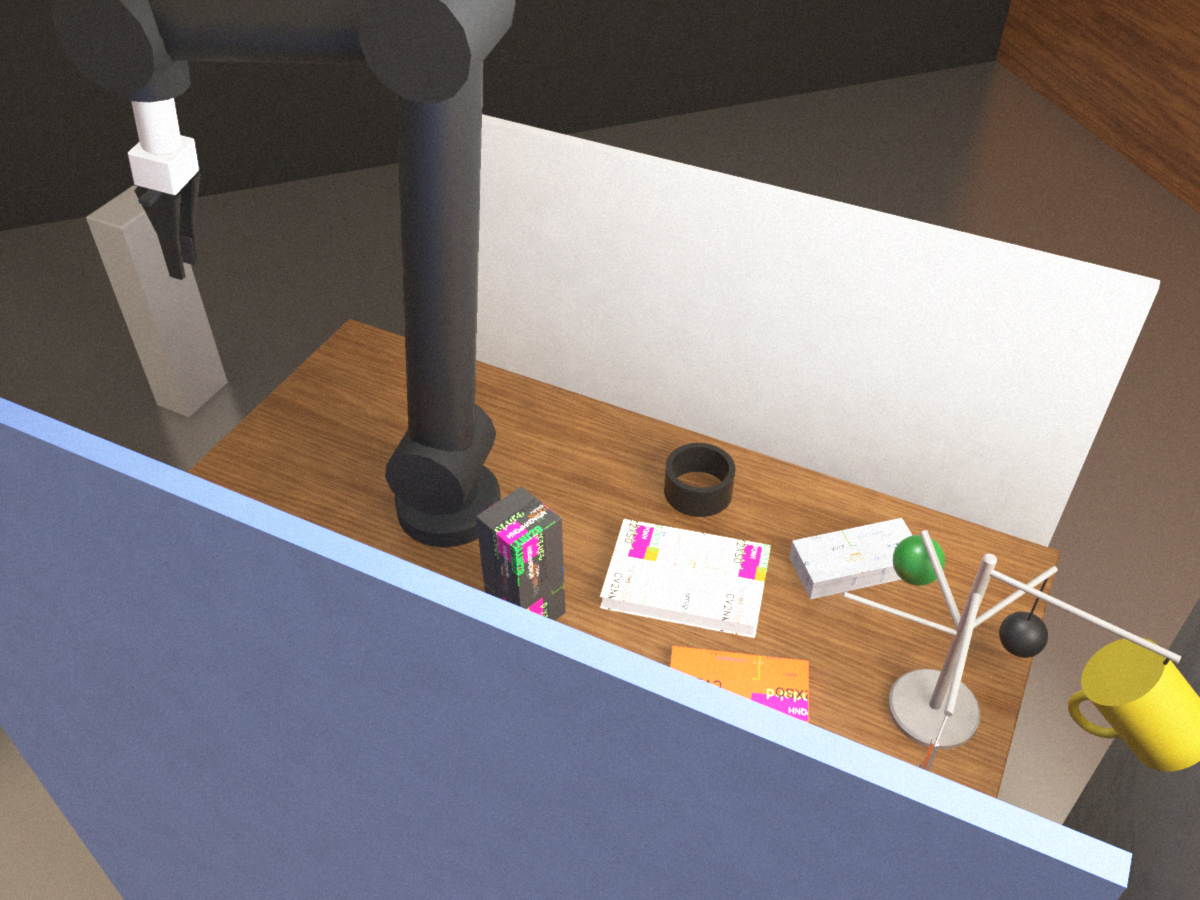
### In terms of distance to the camera, which is greater: the mug seen at 1141,705 or point 488,569?
point 488,569

### In terms of distance to the camera, which is greater: point 1123,548 or the box seen at 523,554?
point 1123,548

### In terms of distance to the camera, which is greater: the ball seen at 915,561 or point 1037,763?
point 1037,763

### In terms of distance to the camera, which is greater: point 617,602 or point 166,70?
point 617,602

### How far does the camera sit from point 596,537? In meters, please. Number only.
1.5

### Any idea how far point 894,683 is from the box seen at 523,554? In meters, please. Number only.
0.5

### Depth estimate for point 894,683, please. In meters, please. Number only.
1.3

### Determine the distance from point 596,537 to the ball seen at 915,561. In meters, please. Number only.
0.4

